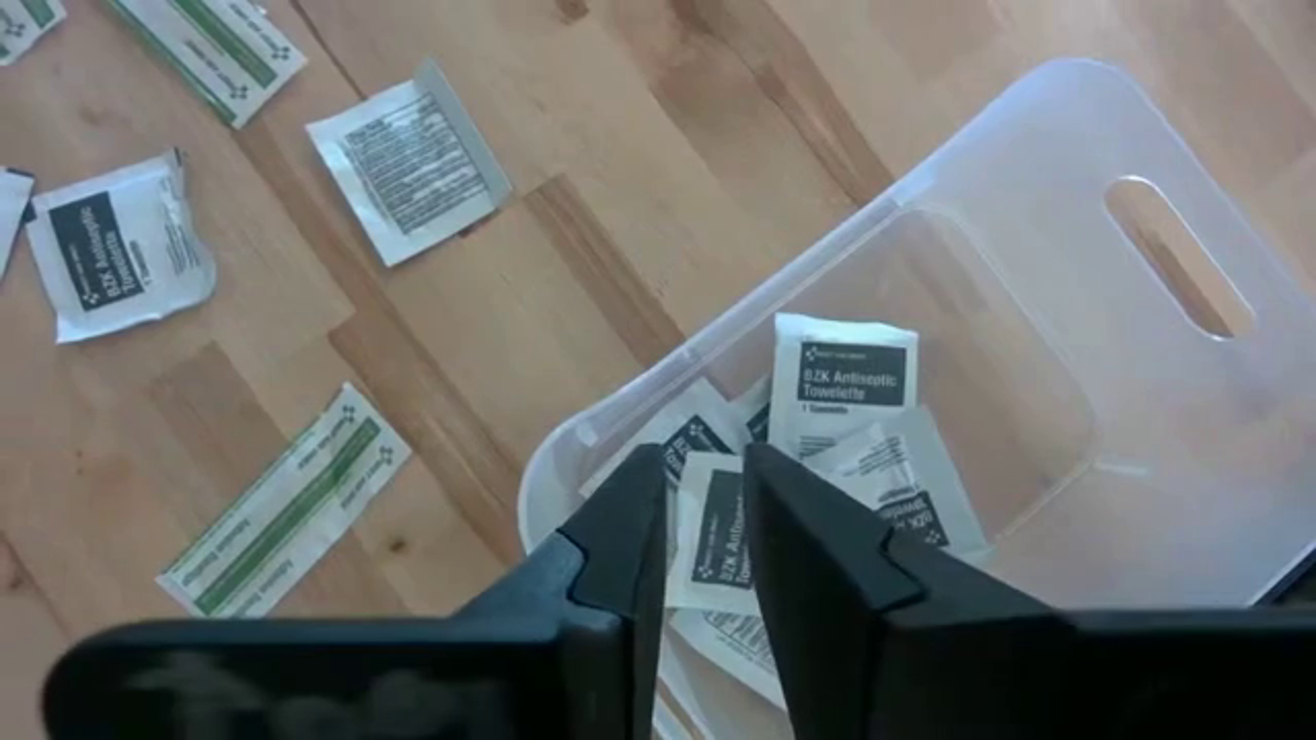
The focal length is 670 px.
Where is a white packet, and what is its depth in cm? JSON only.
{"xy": [126, 264], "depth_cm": 22.3}
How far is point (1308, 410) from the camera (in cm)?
25.8
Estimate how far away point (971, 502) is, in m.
0.24
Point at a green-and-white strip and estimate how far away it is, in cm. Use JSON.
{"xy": [303, 502], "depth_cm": 22.3}
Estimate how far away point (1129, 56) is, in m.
0.26
